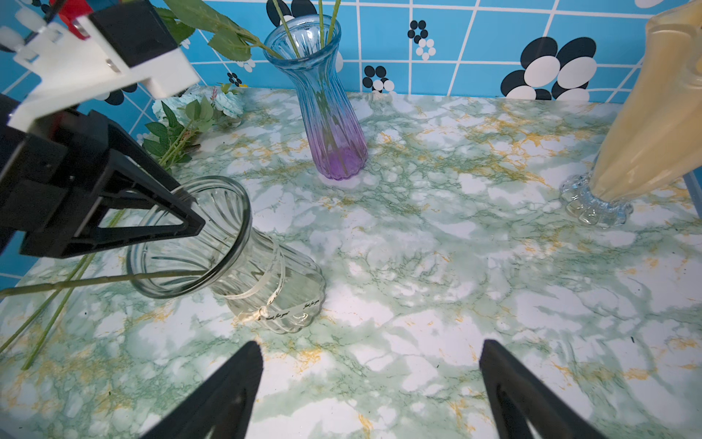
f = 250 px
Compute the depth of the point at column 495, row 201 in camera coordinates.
41.2 cm
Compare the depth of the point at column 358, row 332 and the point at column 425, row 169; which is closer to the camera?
the point at column 358, row 332
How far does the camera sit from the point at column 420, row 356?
31.6 cm
